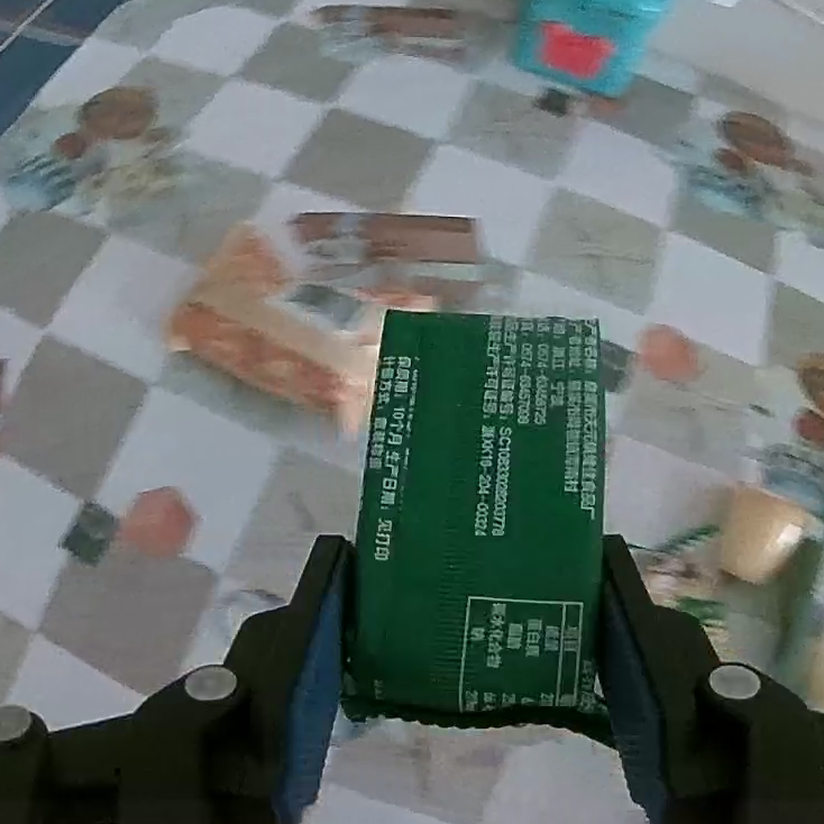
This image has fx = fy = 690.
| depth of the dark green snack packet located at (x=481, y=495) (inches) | 4.3 |
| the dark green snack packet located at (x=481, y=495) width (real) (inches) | 1.5 |
